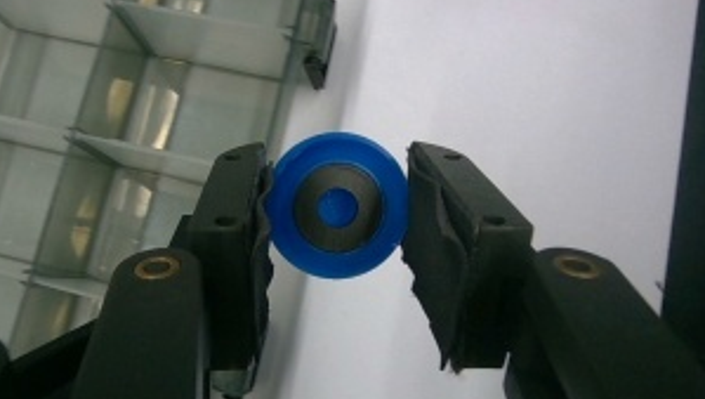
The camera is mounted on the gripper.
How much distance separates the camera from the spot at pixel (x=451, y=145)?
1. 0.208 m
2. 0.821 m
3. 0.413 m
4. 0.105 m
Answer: 1
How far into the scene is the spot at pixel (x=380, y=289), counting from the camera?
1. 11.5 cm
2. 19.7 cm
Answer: 2
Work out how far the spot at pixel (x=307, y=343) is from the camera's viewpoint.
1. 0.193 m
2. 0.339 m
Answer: 1
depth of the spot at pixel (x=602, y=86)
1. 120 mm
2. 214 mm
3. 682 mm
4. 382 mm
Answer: 2
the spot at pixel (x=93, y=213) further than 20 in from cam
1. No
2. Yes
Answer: 1
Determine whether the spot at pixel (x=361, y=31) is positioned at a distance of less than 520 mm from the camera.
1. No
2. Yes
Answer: 2
